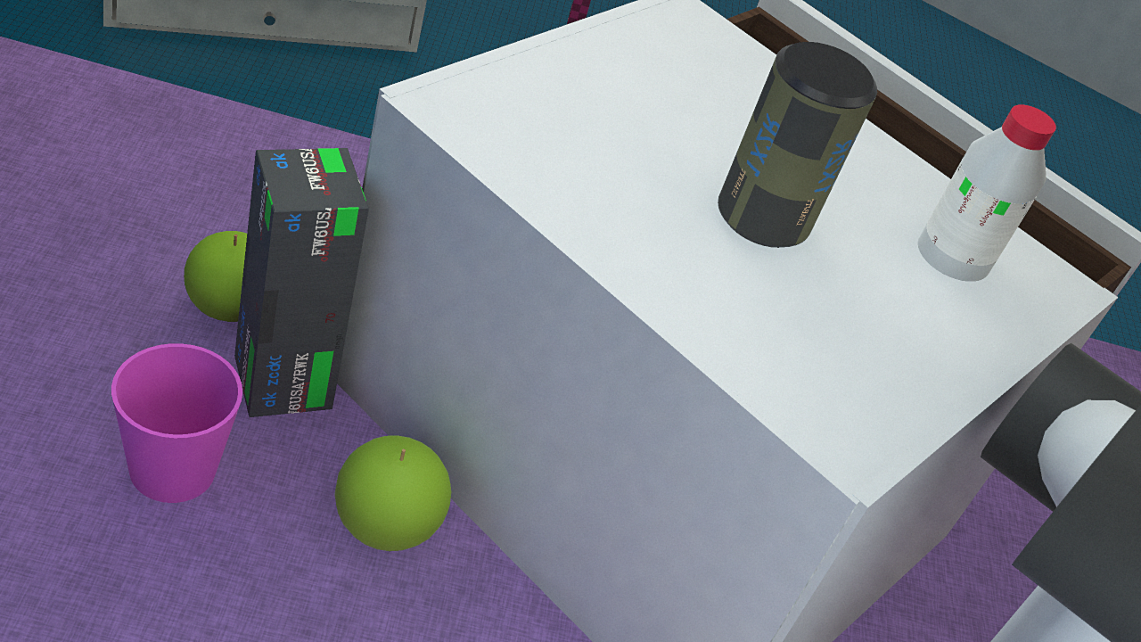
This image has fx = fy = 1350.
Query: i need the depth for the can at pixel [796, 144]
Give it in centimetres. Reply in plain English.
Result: Looks like 83 centimetres.
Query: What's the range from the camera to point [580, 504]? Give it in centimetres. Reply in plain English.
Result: 92 centimetres, roughly.
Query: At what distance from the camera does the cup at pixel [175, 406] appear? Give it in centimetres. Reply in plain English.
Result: It's roughly 99 centimetres from the lens.
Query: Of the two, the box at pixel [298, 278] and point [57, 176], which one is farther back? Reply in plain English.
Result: Point [57, 176] is further away.
